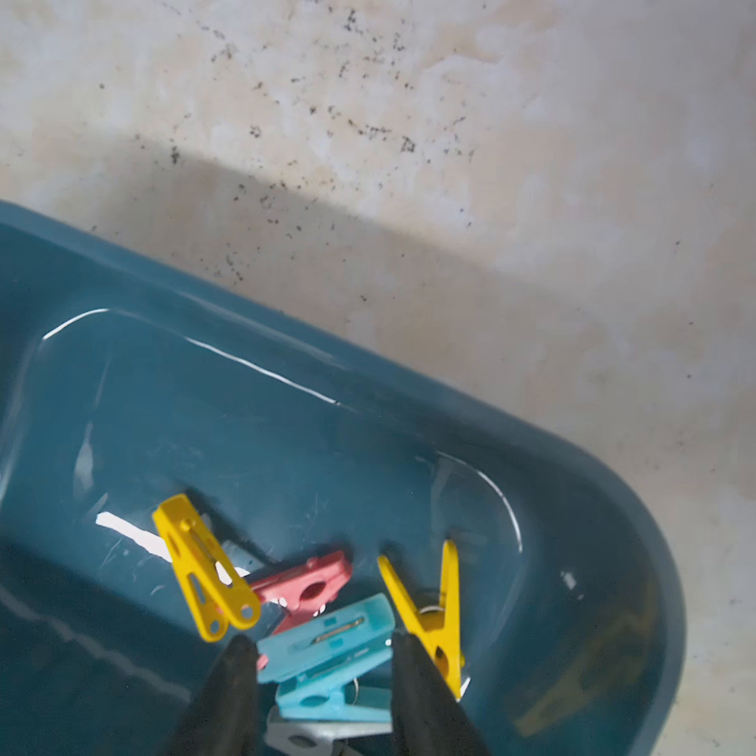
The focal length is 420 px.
For alignment with the blue heap clothespin seen at 358,622, what lateral step should the arm take?
Right 12 mm
how far do the fingers have to go forward to get to the blue heap clothespin seen at 358,622
49 mm
